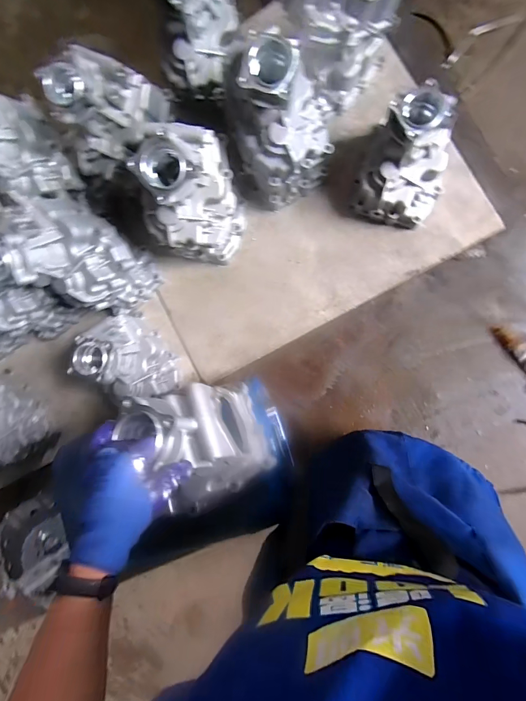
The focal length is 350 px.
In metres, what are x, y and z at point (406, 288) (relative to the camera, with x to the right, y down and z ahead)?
(0.338, -0.147, 0.822)

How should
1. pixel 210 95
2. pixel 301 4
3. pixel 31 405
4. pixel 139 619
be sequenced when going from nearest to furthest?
pixel 301 4, pixel 210 95, pixel 31 405, pixel 139 619

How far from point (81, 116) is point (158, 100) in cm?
18.3

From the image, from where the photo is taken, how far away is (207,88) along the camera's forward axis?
0.742 metres

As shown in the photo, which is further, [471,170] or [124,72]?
[471,170]

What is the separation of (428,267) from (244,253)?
437 mm

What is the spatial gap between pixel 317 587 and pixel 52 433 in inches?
35.95

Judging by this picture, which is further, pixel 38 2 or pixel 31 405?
pixel 38 2

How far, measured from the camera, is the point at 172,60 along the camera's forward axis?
0.714 m

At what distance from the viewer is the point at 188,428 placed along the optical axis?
1.500ft

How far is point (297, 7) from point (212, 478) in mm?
858

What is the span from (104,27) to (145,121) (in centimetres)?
130.7

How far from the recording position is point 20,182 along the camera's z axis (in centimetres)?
75.3

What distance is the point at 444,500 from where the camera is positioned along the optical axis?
1.708ft

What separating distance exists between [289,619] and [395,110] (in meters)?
0.779

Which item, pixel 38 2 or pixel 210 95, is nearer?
pixel 210 95

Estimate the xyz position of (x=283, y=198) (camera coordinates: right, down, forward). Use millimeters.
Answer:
(48, -364, 839)

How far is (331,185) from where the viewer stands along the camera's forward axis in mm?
822

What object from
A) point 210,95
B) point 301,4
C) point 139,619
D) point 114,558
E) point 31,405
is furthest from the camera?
point 139,619

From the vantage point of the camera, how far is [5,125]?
74.2cm

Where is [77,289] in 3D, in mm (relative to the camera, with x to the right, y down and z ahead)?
(-393, -129, 743)

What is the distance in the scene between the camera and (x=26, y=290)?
0.784m

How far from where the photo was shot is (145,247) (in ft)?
2.908
